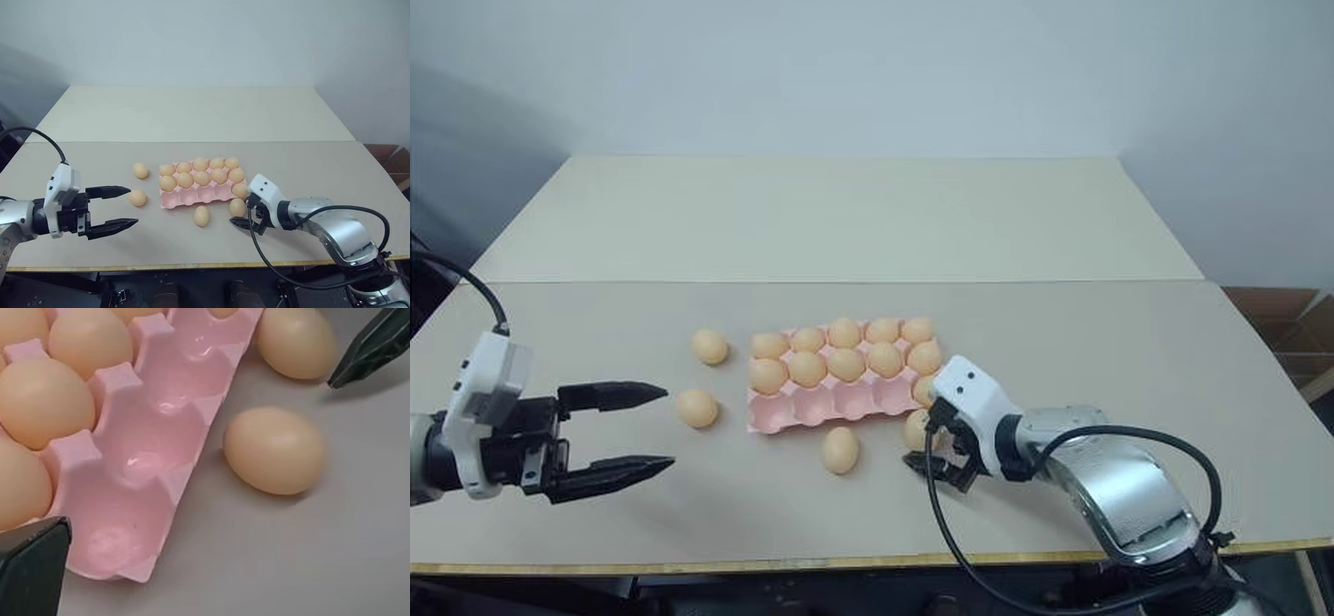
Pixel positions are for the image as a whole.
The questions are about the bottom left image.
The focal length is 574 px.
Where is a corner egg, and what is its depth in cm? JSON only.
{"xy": [298, 339], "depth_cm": 29.8}
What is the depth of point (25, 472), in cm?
20.5
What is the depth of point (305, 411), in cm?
30.2
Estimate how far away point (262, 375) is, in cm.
31.9
